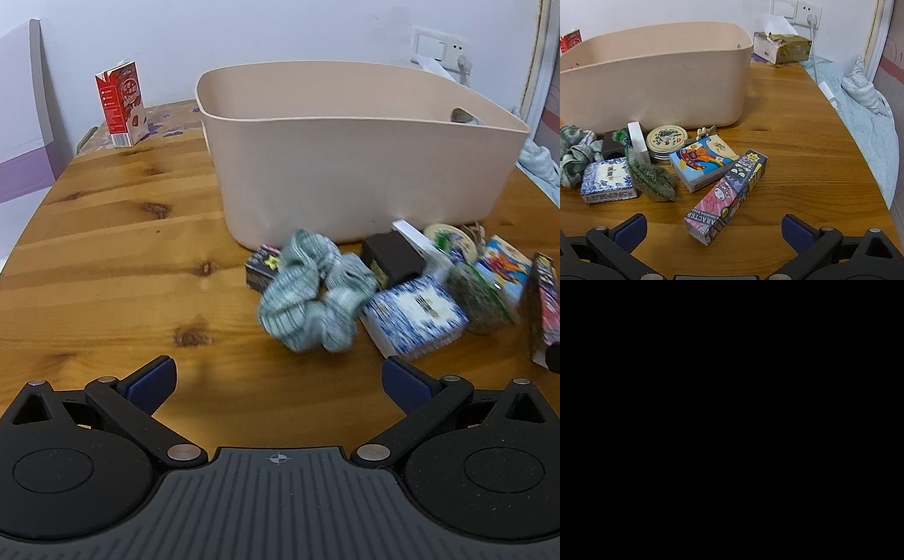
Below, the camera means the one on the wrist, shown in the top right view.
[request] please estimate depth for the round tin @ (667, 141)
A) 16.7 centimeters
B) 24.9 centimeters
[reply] B
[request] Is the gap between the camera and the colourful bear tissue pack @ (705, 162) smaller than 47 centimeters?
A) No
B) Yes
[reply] B
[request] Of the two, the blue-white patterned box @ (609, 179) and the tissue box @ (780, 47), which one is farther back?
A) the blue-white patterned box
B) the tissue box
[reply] B
